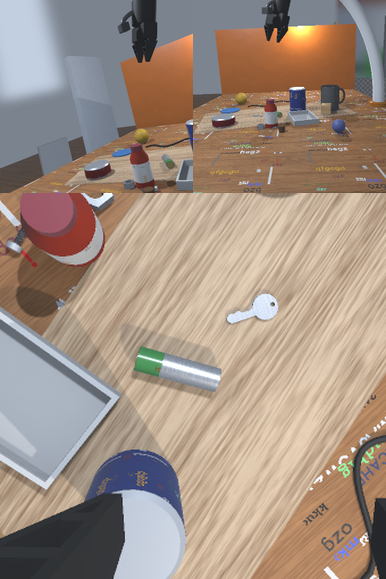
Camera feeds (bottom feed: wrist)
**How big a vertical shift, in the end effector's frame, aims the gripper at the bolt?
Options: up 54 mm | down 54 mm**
up 54 mm

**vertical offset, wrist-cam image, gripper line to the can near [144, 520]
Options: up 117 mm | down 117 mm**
down 117 mm

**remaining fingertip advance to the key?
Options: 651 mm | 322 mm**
322 mm

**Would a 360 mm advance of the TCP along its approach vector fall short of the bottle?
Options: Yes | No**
No

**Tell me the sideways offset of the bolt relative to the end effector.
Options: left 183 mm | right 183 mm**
left 183 mm

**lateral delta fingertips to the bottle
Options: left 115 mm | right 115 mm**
left 115 mm

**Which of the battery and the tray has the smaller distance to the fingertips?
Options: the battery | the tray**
the battery

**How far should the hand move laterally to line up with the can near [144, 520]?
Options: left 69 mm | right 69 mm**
left 69 mm

